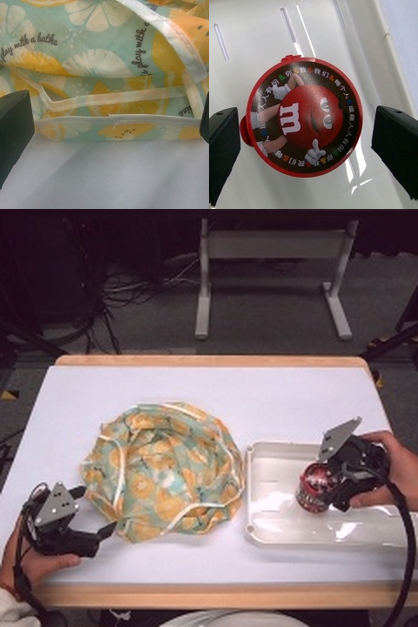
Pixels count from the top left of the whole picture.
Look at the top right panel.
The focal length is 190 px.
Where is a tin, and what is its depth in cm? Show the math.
Position in the image: (304, 125)
Edges: (262, 76), (345, 159)
Apparent size = √((345 − 262)² + (159 − 76)²) = 117 px
Physical size ≈ 5.8 cm
Distance = focal length × physical size ÷ apparent size = 190 × 5.8 ÷ 117 = 9.4 cm
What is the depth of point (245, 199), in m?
0.166
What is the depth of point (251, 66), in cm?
17.2
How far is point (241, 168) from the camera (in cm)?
16.6
